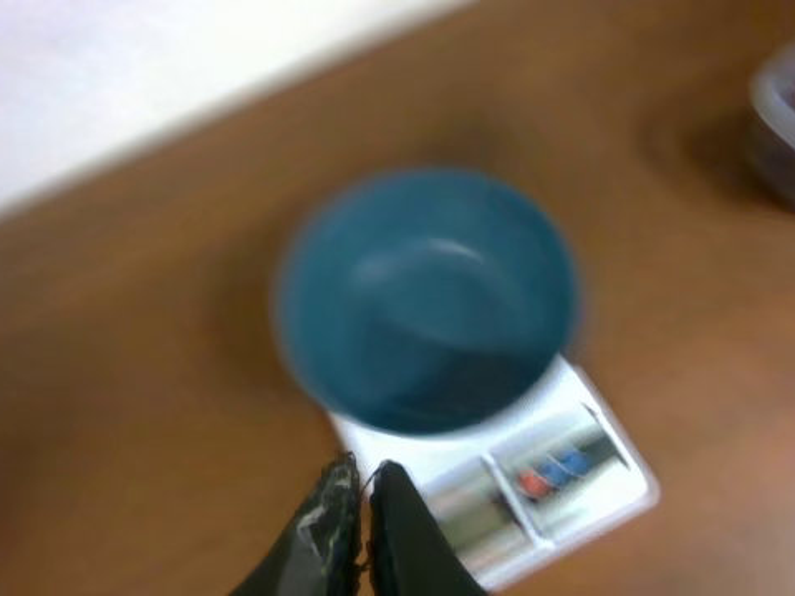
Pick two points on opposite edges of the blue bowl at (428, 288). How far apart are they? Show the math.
Real size: about 16.2 cm
Edges: (330, 207), (520, 397)
Size in pixels = sqrt((520 - 330)^2 + (397 - 207)^2) = 269 px
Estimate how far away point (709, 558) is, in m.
0.309
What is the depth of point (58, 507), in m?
0.385
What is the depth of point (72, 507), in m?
0.383
